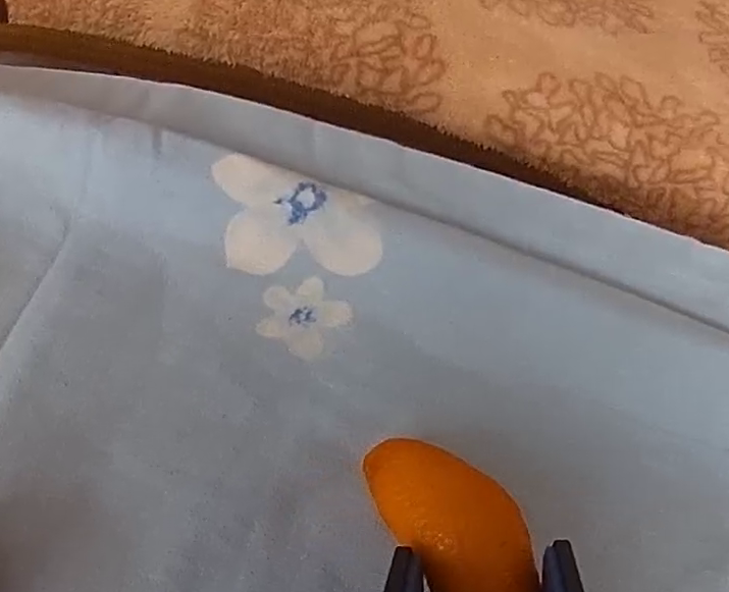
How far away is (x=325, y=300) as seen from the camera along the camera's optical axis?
0.521 feet

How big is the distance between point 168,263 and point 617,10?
0.20 meters

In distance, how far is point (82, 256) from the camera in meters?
0.16

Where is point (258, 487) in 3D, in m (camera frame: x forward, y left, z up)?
(0.136, 0.025, -0.042)

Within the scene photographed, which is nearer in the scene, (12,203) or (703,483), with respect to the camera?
(703,483)

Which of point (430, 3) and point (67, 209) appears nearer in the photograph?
point (67, 209)

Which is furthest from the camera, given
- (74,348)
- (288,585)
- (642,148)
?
(642,148)

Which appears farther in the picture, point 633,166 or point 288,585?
point 633,166

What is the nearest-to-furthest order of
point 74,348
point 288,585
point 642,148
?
point 288,585 → point 74,348 → point 642,148

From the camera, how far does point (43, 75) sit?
0.593 feet

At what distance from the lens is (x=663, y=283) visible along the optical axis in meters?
0.16

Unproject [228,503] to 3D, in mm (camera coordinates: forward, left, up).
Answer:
(134, 32, -45)

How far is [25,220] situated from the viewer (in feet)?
0.54

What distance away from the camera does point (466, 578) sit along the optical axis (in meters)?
0.11

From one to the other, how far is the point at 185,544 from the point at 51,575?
34 mm

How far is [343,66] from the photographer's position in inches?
8.51

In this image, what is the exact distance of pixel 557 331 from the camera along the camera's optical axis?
153mm

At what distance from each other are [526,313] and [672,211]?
0.10 metres

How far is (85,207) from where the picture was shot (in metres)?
0.17

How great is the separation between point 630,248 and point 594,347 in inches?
1.29

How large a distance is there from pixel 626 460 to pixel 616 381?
0.067 feet

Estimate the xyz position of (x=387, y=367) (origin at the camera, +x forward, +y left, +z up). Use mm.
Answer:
(153, -6, -17)
